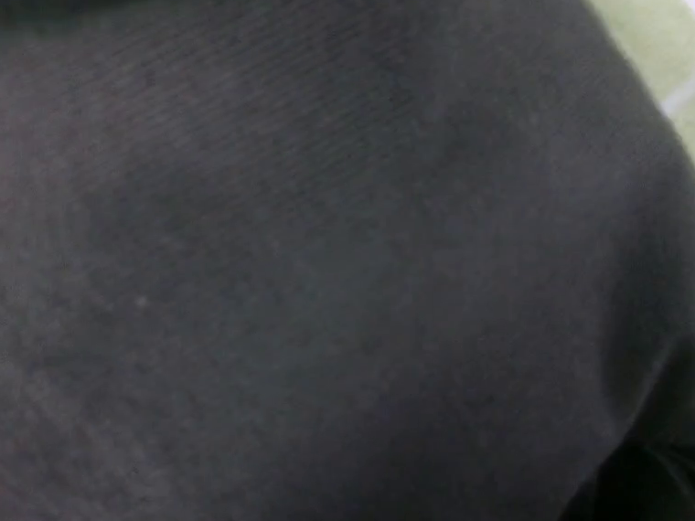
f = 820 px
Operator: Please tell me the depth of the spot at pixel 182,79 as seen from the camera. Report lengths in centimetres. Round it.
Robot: about 10 cm
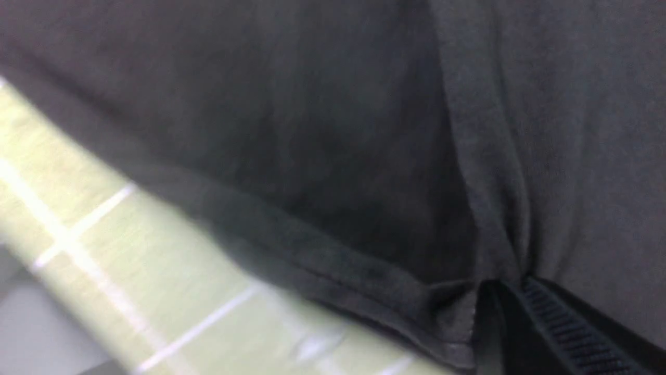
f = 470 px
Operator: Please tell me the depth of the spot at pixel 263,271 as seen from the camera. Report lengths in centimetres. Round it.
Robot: about 15 cm
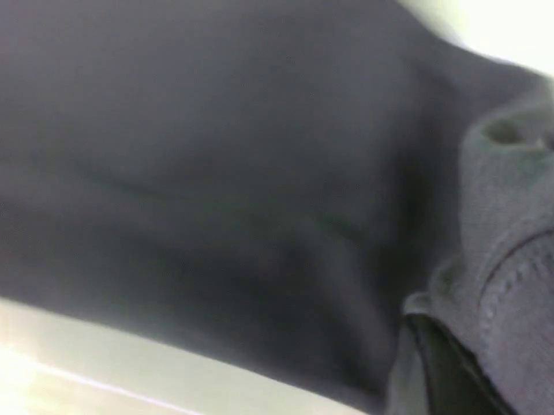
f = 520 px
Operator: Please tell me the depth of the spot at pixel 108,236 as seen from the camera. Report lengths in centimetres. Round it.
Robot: about 31 cm
